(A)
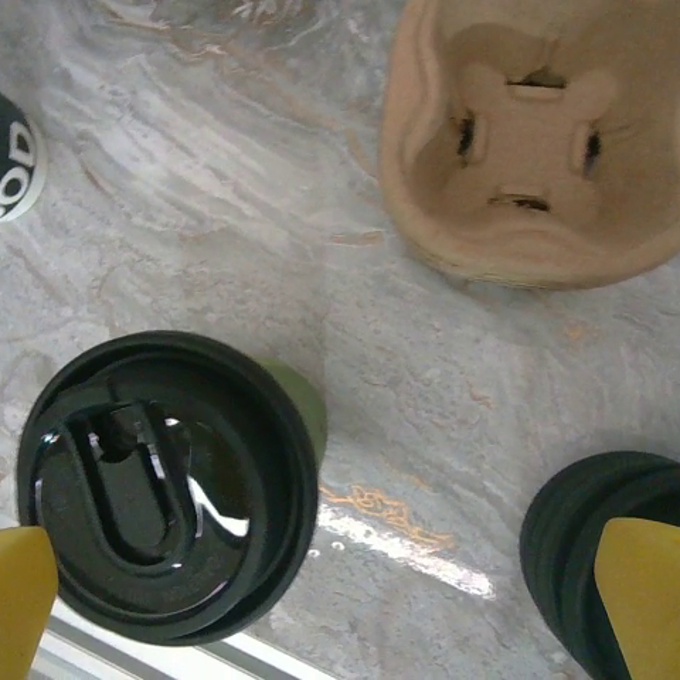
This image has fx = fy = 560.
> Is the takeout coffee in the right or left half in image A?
left
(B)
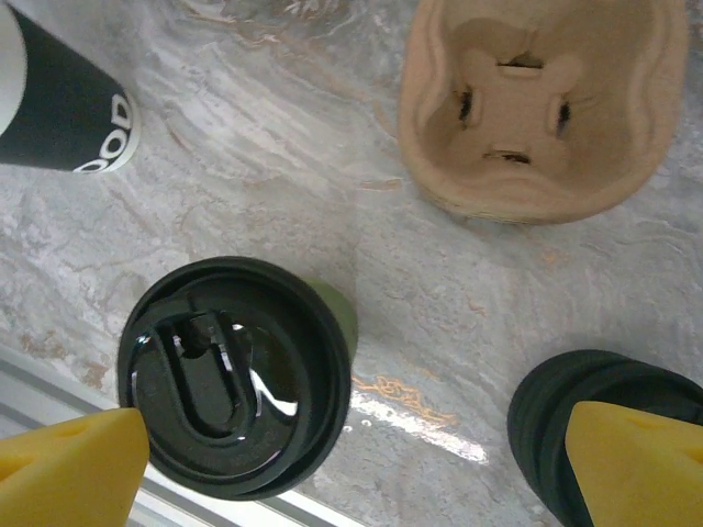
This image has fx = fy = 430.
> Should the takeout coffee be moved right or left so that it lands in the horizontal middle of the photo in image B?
right
